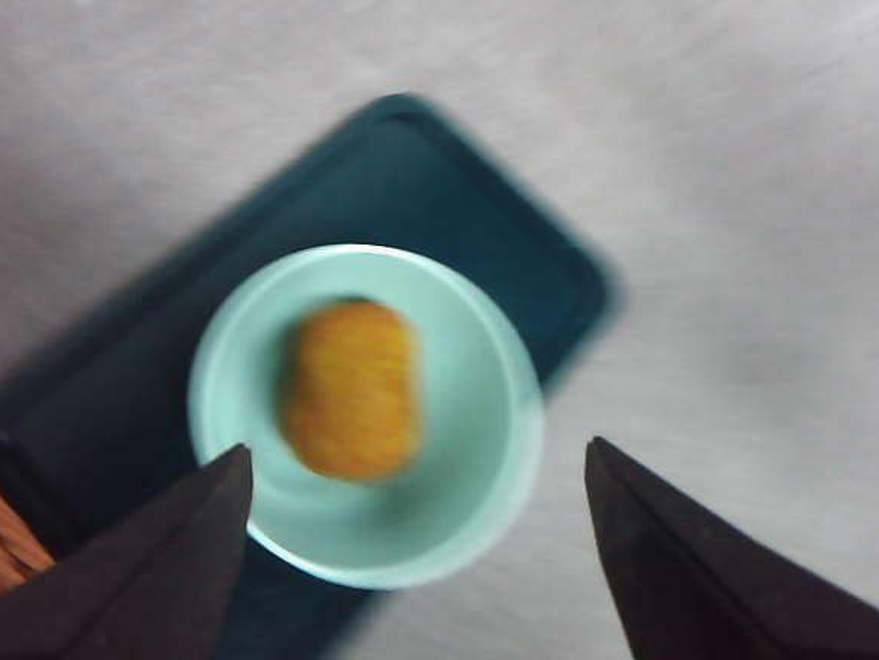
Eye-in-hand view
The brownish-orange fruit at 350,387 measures 2 in across.
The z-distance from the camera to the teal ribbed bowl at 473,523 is 10 in.
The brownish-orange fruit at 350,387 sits 10 in from the camera.
